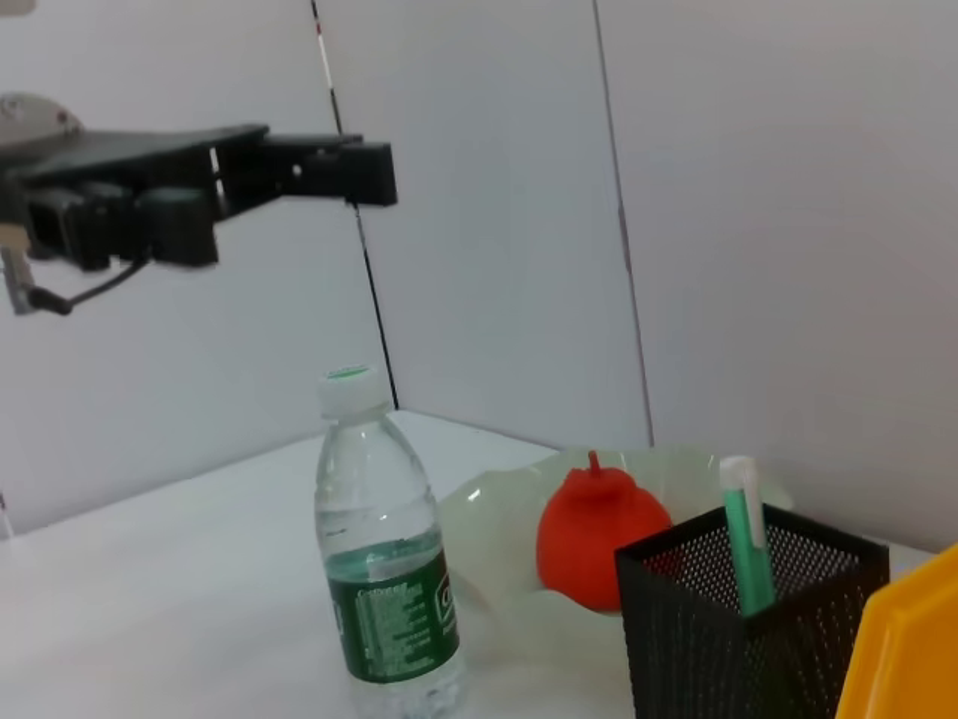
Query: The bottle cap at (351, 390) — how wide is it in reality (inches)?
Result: Roughly 1.1 in
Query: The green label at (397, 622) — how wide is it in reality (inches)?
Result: Roughly 2.2 in
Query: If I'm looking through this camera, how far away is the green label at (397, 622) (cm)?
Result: Roughly 43.0 cm
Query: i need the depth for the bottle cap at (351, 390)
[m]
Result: Roughly 0.419 m
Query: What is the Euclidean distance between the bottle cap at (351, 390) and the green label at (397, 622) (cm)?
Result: Roughly 11.2 cm
